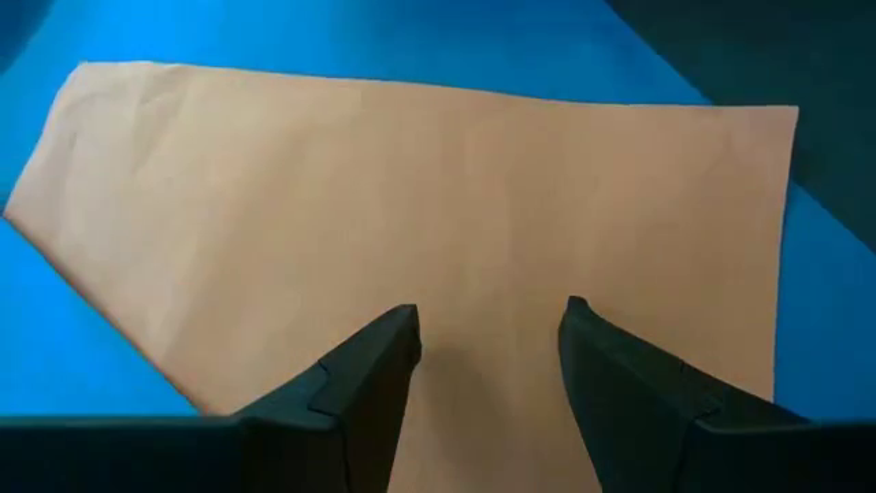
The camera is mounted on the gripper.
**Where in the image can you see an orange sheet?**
(411, 192)

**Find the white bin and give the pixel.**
no white bin in this image

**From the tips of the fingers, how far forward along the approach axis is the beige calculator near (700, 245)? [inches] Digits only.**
beige calculator not visible

